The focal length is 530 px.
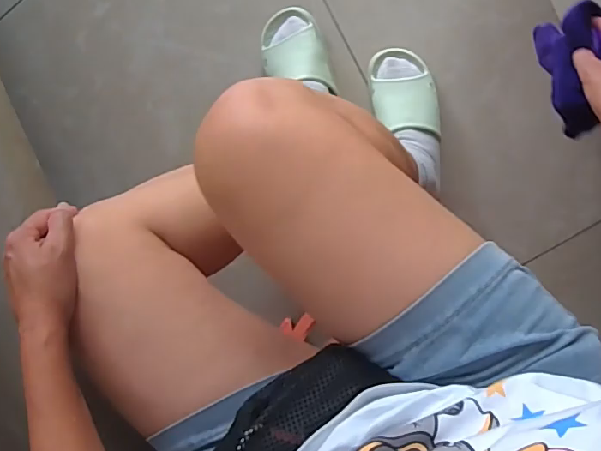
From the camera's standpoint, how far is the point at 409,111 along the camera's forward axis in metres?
0.694

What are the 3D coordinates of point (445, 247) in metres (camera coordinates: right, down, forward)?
(0.101, 0.016, 0.361)

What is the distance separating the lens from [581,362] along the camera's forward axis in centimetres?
36.9

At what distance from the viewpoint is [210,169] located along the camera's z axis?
362mm

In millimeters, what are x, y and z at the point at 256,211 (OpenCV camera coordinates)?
(-29, -9, 350)

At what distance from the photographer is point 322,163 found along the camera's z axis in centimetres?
33.5

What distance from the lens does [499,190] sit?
775 millimetres

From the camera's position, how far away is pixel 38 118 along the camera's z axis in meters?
0.803

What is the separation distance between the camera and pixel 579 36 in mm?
446

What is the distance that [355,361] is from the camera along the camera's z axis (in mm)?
399

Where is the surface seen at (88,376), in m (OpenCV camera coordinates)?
(-0.191, 0.131, 0.426)

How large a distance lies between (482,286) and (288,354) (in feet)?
0.680

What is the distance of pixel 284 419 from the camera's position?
36.4 cm
